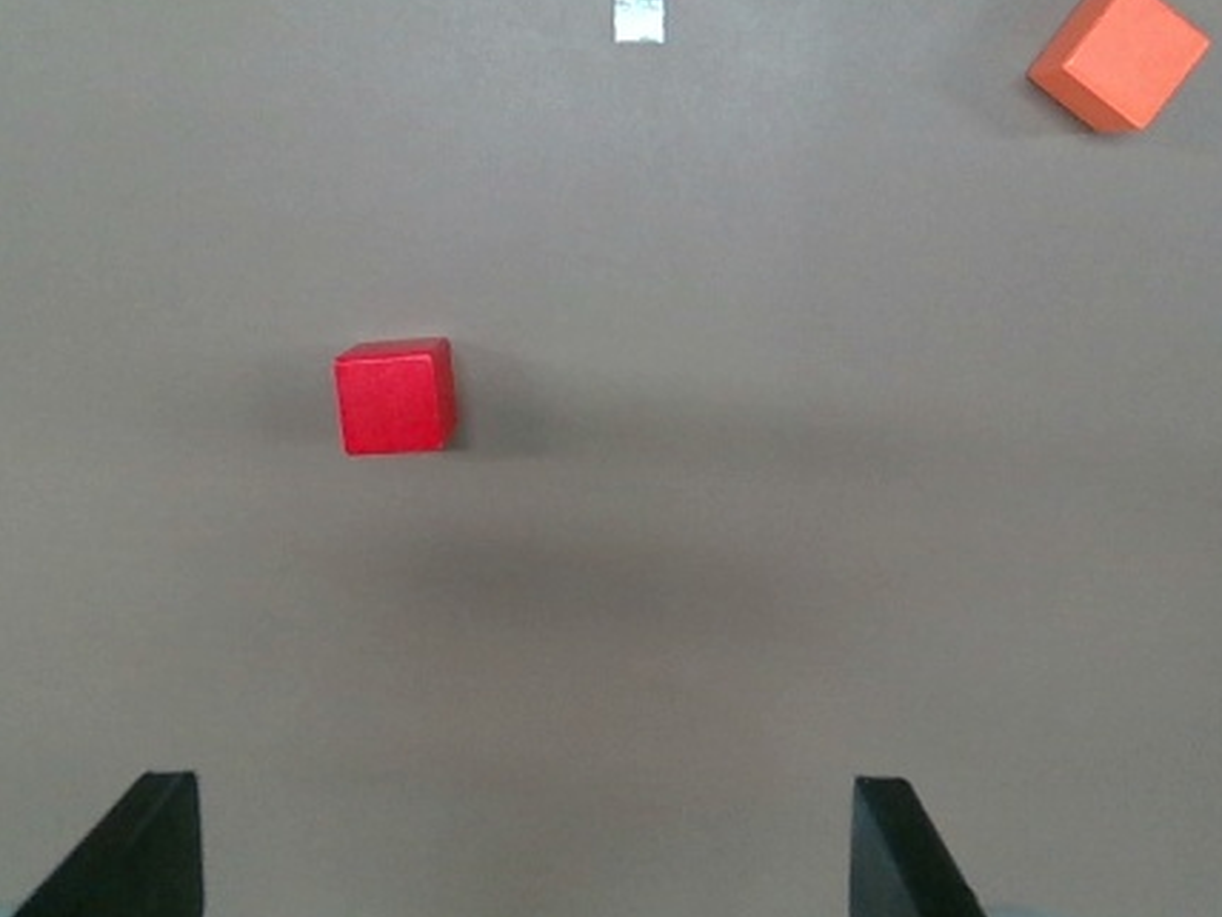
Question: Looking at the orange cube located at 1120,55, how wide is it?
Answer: Looks like 5.8 centimeters.

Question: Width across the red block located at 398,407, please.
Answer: The red block located at 398,407: about 5.6 centimeters.

